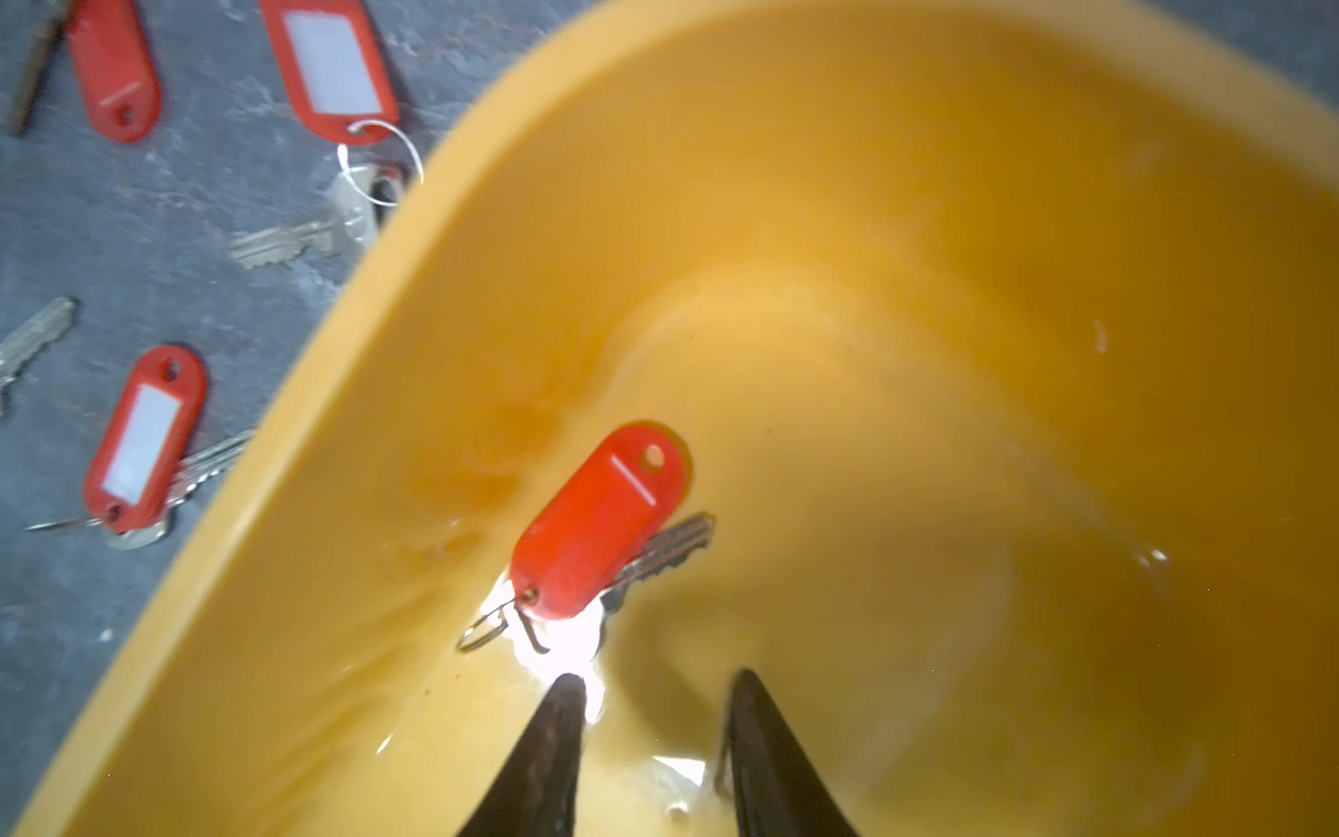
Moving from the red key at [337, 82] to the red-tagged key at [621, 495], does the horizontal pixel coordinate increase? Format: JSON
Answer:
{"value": "yes"}
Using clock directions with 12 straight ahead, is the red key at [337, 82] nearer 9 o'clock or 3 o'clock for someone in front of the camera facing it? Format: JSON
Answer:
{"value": "3 o'clock"}
